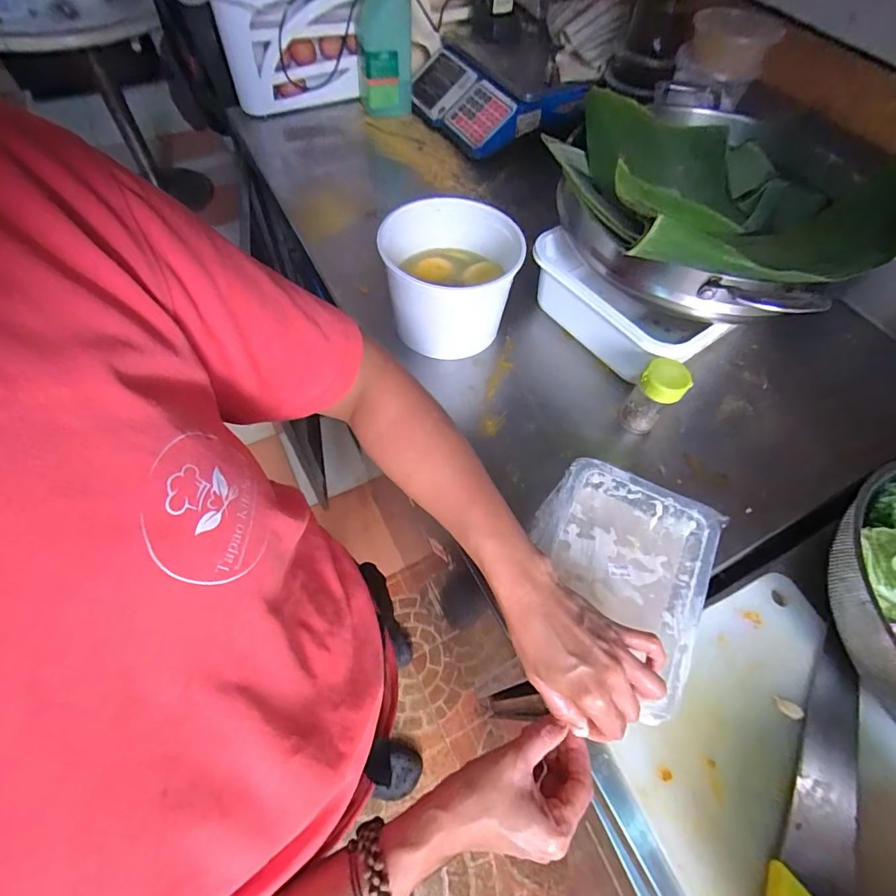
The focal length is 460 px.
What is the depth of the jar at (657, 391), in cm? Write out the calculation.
Edge pixels: (680, 362), (626, 430)
Actual size ≈ 9.6 cm
Size in the image = √((680 − 626)² + (430 − 362)²) = 87 px
Distance = focal length × actual size / size in the image = 460 × 9.6 / 87 = 50.8 cm
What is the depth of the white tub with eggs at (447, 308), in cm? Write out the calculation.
Edge pixels: (451, 196), (451, 360)
Actual size ≈ 19.7 cm
Size in the image = 360 − 196 = 164 px
Distance = focal length × actual size / size in the image = 460 × 19.7 / 164 = 55.3 cm
